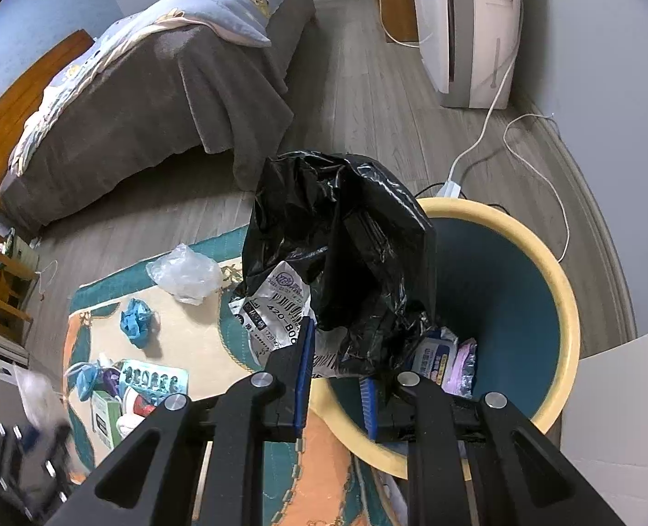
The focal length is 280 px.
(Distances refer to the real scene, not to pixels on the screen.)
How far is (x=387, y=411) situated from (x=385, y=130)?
78.1 cm

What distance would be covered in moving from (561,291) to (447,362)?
0.233 m

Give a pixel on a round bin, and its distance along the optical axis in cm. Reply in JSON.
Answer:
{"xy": [563, 325], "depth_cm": 18.6}

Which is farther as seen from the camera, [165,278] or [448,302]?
[448,302]

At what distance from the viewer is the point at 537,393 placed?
0.185 m

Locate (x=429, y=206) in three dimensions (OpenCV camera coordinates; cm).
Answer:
(10.3, -5.5, 25.9)

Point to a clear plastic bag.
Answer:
(183, 274)

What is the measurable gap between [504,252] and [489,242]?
2.0cm

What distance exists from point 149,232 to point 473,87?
108.4 cm

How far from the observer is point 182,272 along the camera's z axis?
27.1cm

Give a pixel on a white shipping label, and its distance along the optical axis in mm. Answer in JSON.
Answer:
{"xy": [277, 312], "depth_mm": 133}

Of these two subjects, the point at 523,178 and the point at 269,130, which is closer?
the point at 523,178

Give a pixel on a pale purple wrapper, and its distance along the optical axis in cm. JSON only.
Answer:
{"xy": [462, 367], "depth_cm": 36.7}

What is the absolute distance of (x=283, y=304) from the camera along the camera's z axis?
0.130 m

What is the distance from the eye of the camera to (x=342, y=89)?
2.869ft

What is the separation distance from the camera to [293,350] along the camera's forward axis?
9.7 cm

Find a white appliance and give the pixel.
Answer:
(471,32)

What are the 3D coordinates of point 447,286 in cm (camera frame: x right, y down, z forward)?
(17.4, 3.4, 37.2)

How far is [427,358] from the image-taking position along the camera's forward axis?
0.400 metres

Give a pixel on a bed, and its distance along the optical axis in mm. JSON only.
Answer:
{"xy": [154, 73], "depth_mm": 452}

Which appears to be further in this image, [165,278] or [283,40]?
[283,40]

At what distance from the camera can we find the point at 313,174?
0.311ft

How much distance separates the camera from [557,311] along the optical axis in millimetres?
197
